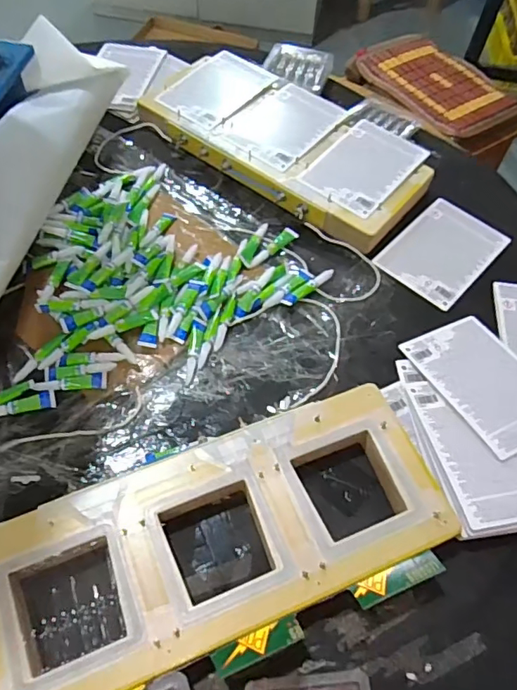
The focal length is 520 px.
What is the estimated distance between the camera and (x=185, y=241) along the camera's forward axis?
67.4cm

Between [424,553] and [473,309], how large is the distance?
0.323 metres

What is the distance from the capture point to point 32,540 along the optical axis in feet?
1.465

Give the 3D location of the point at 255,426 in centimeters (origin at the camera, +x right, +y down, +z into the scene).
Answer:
(-0.3, 8.3, 52.2)

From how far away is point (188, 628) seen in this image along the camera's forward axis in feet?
1.376

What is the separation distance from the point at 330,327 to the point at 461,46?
90.27 inches

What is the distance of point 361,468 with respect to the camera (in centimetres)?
54.2

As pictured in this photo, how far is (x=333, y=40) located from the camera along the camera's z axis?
244.4cm

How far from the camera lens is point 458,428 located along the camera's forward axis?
21.48 inches

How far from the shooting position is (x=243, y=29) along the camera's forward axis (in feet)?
7.494

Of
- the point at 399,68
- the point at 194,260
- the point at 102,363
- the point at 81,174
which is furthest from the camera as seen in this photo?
the point at 399,68

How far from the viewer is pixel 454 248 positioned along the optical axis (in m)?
0.711

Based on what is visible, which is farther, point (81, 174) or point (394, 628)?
point (81, 174)

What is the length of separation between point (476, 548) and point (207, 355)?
337mm

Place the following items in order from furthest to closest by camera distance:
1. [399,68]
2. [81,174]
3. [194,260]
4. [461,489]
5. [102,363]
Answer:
[399,68] → [81,174] → [194,260] → [102,363] → [461,489]

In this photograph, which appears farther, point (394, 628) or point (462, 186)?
point (462, 186)

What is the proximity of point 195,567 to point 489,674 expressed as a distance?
276 mm

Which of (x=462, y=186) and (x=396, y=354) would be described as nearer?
(x=396, y=354)

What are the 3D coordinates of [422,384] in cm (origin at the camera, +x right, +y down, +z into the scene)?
(18.3, 4.4, 58.5)

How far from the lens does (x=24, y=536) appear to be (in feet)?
1.469

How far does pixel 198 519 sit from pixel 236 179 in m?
0.479

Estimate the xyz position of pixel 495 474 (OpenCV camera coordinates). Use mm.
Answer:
(232, 127, 511)

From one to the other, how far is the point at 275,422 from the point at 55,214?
1.321 ft
